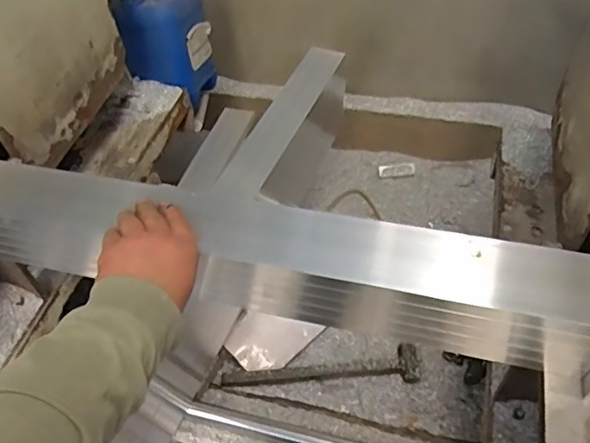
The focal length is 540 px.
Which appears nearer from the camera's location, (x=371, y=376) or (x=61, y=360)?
(x=61, y=360)

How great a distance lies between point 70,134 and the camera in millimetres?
1013

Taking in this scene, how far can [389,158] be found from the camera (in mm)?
1850

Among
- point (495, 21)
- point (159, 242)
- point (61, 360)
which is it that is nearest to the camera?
point (61, 360)

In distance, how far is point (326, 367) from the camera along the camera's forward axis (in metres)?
1.023

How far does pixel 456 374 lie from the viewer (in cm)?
100.3

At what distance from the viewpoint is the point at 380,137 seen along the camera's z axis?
183.2cm

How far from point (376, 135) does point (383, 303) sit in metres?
0.696

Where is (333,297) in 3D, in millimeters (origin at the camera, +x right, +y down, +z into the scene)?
(101, 199, 1422)

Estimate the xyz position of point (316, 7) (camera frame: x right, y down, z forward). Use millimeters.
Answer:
(67, -651, 1635)

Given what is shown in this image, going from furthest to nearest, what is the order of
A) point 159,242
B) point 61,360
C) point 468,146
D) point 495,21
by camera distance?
point 468,146 > point 495,21 > point 159,242 > point 61,360

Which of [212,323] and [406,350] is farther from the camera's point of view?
[406,350]

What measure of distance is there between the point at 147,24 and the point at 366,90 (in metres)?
0.761

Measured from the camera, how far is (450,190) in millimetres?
1785

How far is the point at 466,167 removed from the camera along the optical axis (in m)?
1.789

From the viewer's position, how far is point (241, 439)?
899mm

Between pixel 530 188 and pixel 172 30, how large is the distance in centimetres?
88.3

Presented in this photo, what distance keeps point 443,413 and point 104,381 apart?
2.471 ft

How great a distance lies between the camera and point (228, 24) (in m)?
1.640

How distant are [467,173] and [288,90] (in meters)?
0.903

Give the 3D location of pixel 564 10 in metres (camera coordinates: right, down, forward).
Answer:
(0.751, -0.586, 1.502)

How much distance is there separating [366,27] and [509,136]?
72.0 centimetres

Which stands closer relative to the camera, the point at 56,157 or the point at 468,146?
the point at 56,157
